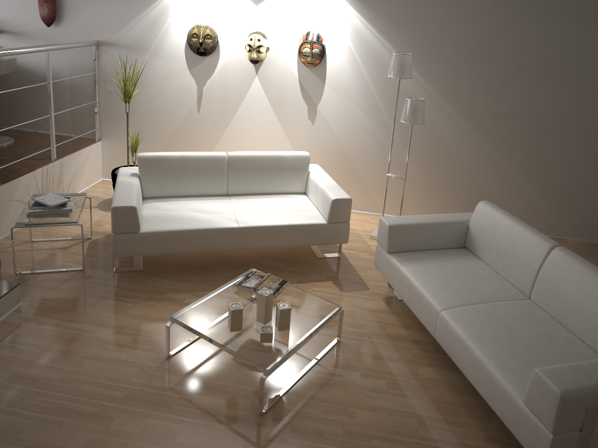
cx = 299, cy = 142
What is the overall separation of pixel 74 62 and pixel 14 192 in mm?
1659

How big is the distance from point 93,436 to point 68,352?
660 mm

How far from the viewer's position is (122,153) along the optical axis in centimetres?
549

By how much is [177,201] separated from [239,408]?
188 centimetres

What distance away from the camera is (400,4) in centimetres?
465

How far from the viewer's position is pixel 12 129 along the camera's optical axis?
18.5 ft

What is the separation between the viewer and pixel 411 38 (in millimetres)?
4712

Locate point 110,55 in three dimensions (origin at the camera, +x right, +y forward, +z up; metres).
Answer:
(-1.94, 5.24, 0.89)

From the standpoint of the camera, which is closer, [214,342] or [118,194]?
[214,342]

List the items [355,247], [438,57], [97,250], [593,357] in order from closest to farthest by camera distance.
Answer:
[593,357]
[97,250]
[355,247]
[438,57]

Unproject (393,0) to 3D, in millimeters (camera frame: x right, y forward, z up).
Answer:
(859, 4655, 1289)

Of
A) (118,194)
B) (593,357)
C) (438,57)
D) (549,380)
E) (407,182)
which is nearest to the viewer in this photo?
(549,380)

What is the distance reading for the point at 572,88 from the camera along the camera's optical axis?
15.0 ft

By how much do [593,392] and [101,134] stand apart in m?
4.88

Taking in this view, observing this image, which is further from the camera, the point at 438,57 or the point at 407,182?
the point at 407,182

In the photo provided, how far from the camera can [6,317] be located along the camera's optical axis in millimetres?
3164

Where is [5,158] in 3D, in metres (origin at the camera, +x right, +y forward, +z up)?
(-2.68, 4.67, -0.15)

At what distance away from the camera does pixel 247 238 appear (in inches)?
150

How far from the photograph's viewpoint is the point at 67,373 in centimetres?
274

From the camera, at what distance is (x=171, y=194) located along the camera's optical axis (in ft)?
13.7

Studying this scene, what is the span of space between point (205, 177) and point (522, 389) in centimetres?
276

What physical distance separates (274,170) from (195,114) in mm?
1305

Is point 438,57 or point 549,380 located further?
point 438,57
